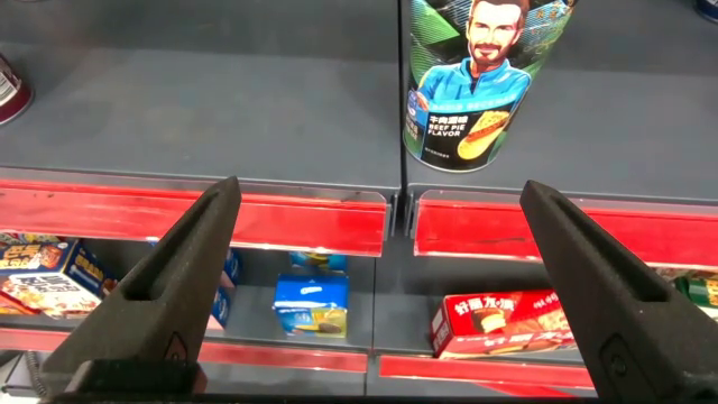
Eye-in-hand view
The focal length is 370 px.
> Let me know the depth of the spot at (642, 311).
75mm.
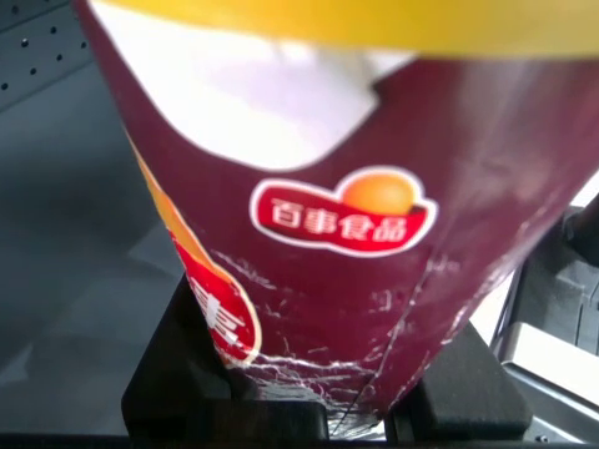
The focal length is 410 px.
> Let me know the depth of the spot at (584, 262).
468mm.
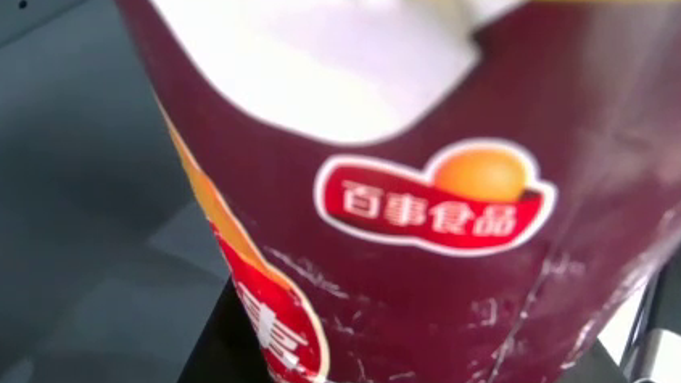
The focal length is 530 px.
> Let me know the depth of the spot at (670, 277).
424mm.
